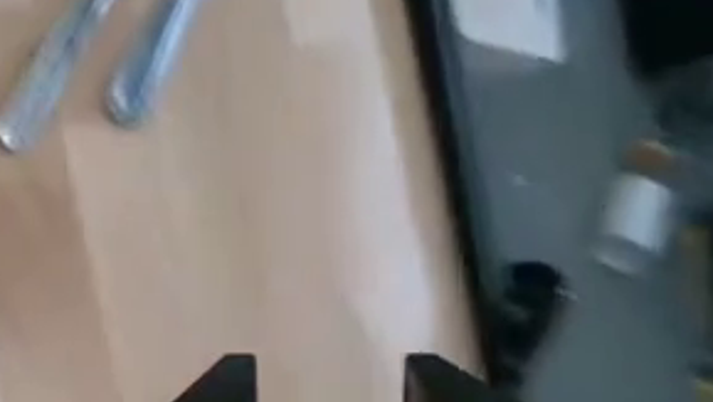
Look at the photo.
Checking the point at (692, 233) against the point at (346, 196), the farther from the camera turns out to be the point at (692, 233).
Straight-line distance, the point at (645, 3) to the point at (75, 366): 274.8 centimeters.
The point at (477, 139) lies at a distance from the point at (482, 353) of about 13.1 centimeters.
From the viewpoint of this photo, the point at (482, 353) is 49.7 centimeters away.
